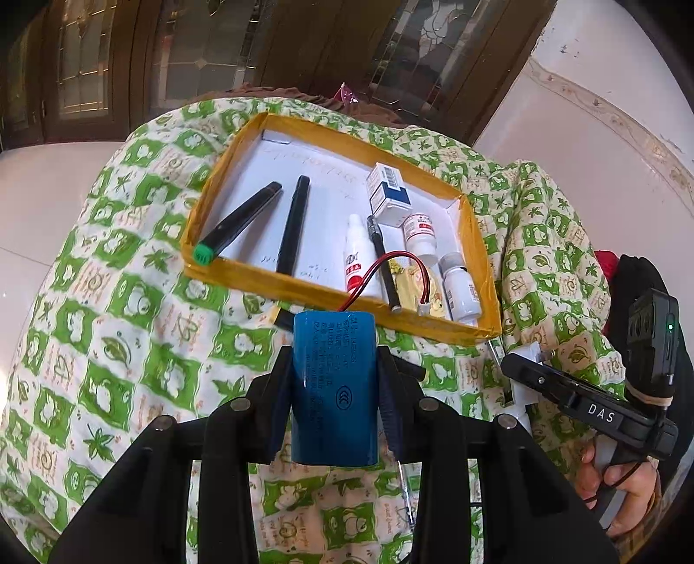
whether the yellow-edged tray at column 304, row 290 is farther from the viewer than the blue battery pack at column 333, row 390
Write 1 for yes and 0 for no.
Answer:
1
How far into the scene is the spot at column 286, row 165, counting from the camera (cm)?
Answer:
The spot at column 286, row 165 sits about 29.6 cm away.
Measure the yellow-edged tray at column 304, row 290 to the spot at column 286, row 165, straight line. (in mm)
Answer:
Around 183 mm.
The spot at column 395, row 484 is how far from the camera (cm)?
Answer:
The camera is 16.2 cm from the spot at column 395, row 484.
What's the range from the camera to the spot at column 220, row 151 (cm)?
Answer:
About 26.9 cm from the camera.
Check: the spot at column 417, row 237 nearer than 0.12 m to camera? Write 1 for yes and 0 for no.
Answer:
0
